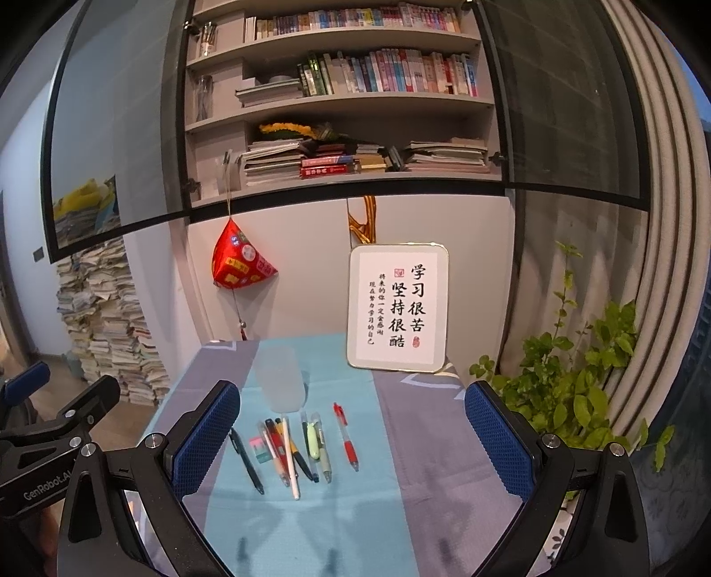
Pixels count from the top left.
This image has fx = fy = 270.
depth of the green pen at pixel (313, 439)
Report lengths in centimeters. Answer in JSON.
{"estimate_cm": 35.5}
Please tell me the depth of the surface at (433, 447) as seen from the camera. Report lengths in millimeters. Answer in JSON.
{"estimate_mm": 336}
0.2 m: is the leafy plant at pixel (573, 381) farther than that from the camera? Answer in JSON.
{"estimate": true}
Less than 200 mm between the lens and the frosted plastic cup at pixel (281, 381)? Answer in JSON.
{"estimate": false}
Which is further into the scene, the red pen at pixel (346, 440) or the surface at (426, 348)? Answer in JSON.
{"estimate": "surface at (426, 348)"}
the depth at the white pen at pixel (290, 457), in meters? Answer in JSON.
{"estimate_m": 0.328}
